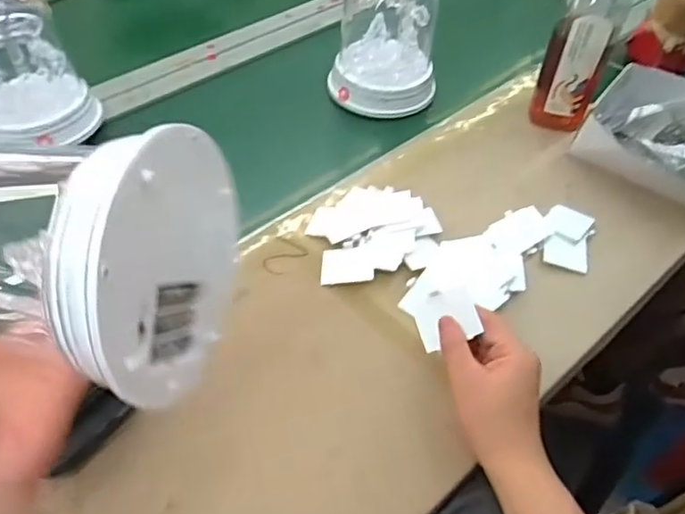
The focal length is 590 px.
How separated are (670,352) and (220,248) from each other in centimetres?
117.0

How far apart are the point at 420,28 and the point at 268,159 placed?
0.295 meters

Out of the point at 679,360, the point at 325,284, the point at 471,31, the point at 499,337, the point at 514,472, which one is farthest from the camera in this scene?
the point at 471,31

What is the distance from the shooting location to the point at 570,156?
0.784 m

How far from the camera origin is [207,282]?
0.370 m

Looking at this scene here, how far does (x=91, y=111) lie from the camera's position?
0.765 meters

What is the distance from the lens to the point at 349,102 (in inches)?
33.31

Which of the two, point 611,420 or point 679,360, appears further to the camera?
point 679,360

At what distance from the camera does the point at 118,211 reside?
0.265 metres

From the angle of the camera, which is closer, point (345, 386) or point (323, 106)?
point (345, 386)

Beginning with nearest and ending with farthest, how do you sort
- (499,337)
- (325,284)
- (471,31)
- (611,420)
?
(499,337)
(325,284)
(611,420)
(471,31)

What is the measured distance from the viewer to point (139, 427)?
1.632 feet

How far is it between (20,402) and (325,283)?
0.349 m

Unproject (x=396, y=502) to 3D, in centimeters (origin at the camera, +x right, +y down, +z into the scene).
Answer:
(4.3, 20.1, 47.8)

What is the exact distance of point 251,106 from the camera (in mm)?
900

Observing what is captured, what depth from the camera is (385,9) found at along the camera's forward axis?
84.1cm

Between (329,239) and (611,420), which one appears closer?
(329,239)

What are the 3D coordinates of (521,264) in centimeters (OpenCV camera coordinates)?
(19.0, 0.9, 63.9)

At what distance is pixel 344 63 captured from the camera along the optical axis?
847 millimetres

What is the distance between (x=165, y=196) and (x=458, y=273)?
1.248ft

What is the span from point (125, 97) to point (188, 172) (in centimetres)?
58.6

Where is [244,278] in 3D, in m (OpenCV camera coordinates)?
(-0.106, 0.024, 0.626)

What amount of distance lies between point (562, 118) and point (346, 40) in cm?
31.5
